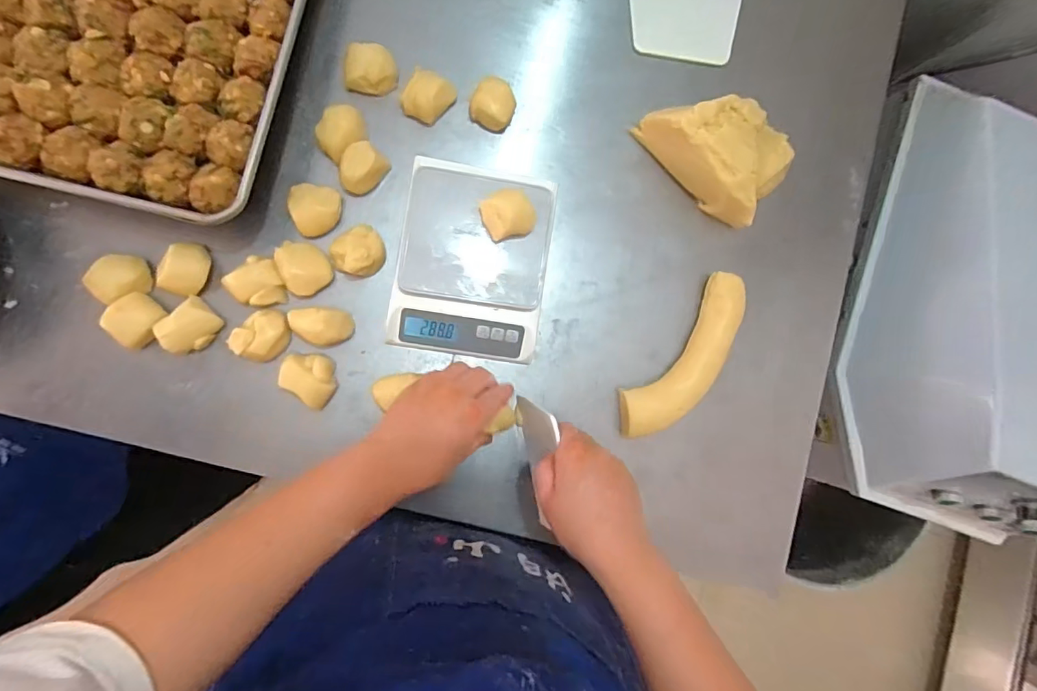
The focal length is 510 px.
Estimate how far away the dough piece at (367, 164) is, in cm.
50.9
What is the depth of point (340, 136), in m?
0.49
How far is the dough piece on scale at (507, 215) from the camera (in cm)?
47.7
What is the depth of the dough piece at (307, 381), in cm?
49.2
